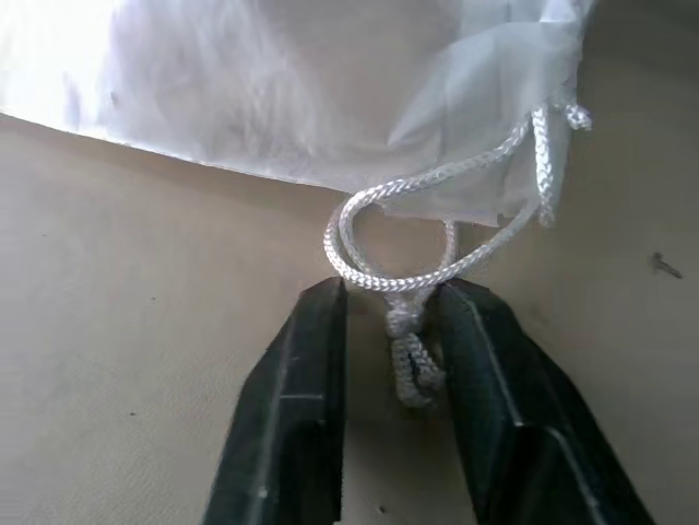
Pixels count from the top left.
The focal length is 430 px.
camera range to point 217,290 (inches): 3.9
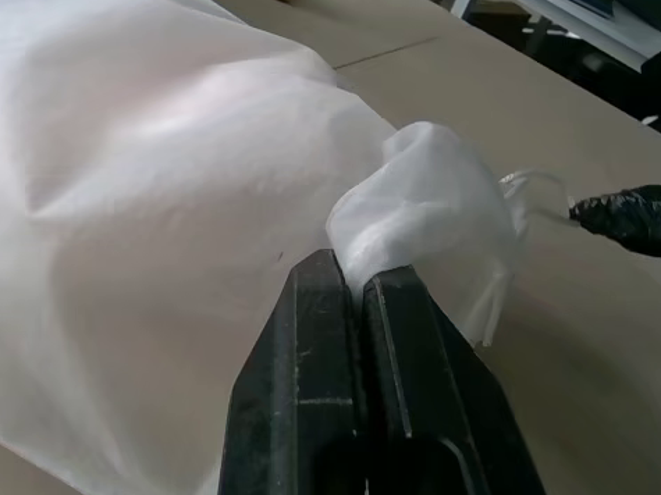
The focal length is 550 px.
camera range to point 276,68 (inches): 5.3
